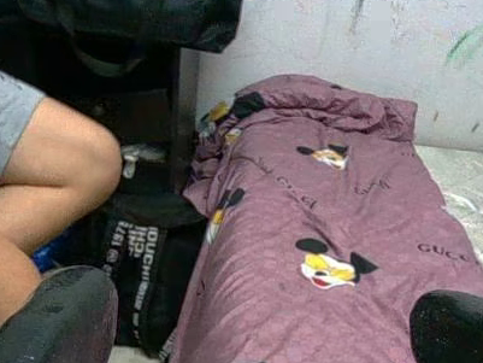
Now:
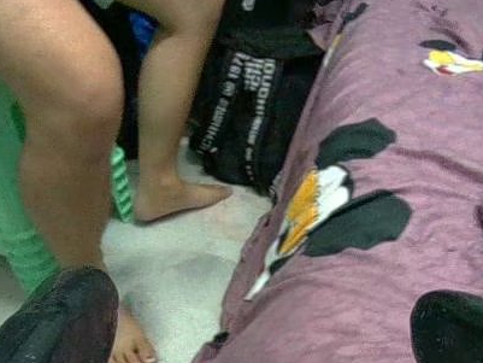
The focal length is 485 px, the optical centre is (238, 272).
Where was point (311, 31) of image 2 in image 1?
[190, 191]
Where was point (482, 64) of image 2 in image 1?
[351, 269]
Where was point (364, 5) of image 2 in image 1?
[241, 191]
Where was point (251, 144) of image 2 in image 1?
[137, 309]
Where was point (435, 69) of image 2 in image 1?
[312, 279]
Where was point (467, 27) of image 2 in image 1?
[335, 225]
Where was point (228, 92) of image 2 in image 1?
[111, 258]
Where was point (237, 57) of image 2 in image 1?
[120, 225]
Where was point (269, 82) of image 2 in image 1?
[153, 249]
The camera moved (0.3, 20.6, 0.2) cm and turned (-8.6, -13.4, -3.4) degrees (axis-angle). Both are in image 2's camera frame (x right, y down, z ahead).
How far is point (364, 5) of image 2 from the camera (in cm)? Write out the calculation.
In image 1: (241, 191)
Lens distortion: small
Corrected for the turn = (241, 191) rotated by (8.6, 13.4, 3.4) degrees = (367, 113)
Shift in y = 113 - 5 = 108 px
Pixels from centre = 113 - 272 = -159 px
Depth = (focal length · move down - pixels from centre · move ahead) / shift = (485 · 20.6 - (-159) · 0.2) / 108 = (9991 - (-31.8)) / 108 = 10022.8 / 108 = 92.8 cm
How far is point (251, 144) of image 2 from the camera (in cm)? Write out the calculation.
In image 1: (137, 309)
Lens distortion: small
Corrected for the turn = (137, 309) rotated by (8.6, 13.4, 3.4) degrees = (252, 233)
Shift in y = 233 - 144 = 89 px
Pixels from centre = 233 - 272 = -39 px
Depth = (focal length · move down - pixels from centre · move ahead) / shift = (485 · 20.6 - (-39) · 0.2) / 89 = (9991 - (-7.8)) / 89 = 9998.8 / 89 = 112.3 cm
